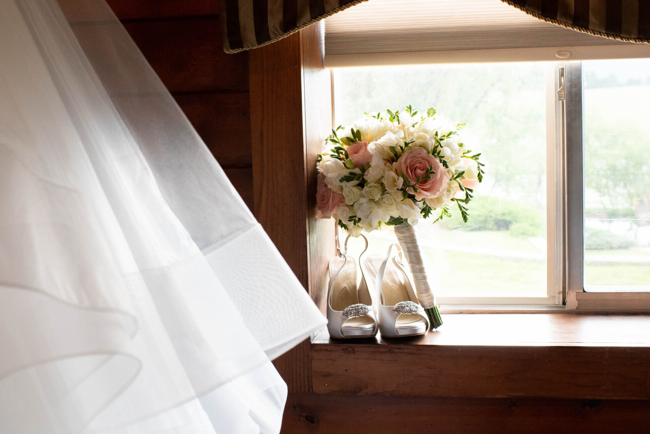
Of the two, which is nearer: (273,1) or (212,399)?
(212,399)

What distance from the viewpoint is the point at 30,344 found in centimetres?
46

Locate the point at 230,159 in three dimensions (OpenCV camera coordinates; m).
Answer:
(-0.20, -0.12, 1.21)

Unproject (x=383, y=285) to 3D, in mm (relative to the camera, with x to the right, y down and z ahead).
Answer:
(128, 149, 1217)

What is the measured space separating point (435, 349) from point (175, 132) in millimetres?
689

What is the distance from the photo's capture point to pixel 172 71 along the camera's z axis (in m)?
1.21

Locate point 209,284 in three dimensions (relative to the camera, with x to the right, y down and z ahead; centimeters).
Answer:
(-12, 7, 59)

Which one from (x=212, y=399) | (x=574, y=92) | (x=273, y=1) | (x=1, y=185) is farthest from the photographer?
(x=574, y=92)

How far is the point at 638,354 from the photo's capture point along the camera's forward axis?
1.05 meters

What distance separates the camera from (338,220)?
3.90ft

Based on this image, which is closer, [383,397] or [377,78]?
[383,397]

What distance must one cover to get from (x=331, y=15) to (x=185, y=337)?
796 mm

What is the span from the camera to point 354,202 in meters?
1.15

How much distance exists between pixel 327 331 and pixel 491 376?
0.36 metres

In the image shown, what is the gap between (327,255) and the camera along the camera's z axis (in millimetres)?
1313

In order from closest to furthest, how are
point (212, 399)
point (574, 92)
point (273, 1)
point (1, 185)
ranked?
point (1, 185), point (212, 399), point (273, 1), point (574, 92)

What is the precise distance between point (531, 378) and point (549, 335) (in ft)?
0.38

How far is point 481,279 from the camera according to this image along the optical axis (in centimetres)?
139

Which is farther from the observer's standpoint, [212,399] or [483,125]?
[483,125]

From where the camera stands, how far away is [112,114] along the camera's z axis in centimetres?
60

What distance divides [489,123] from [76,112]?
1.03 m

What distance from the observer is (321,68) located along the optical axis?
128 cm

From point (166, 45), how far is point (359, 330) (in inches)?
28.3
